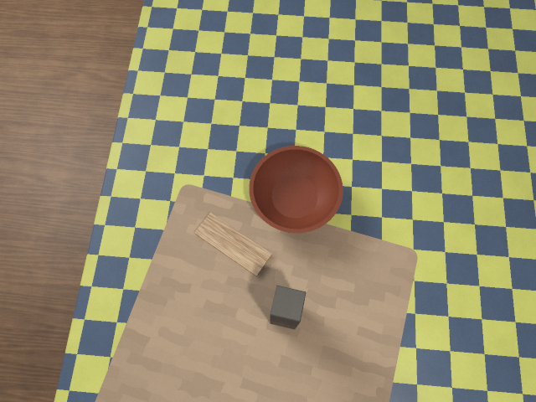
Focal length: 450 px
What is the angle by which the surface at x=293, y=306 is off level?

0 deg

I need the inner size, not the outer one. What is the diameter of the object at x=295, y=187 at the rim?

9.3 centimeters

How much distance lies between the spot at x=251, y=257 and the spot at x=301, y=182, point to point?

10.3 centimeters

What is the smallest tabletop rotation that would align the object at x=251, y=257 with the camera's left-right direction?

35 deg

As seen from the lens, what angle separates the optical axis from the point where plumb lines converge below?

20 deg

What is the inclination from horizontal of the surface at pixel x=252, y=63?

0 deg

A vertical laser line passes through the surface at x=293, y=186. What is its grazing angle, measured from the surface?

90 deg

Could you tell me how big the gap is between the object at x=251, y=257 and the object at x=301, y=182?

2.9 centimeters

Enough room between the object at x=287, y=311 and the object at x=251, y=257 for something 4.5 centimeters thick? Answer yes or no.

No

